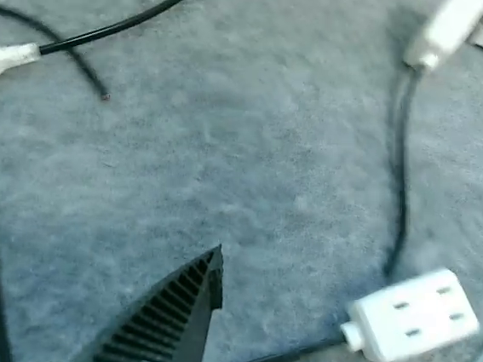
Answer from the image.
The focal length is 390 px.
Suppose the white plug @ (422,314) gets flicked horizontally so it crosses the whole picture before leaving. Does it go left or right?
left
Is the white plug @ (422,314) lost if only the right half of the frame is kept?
no
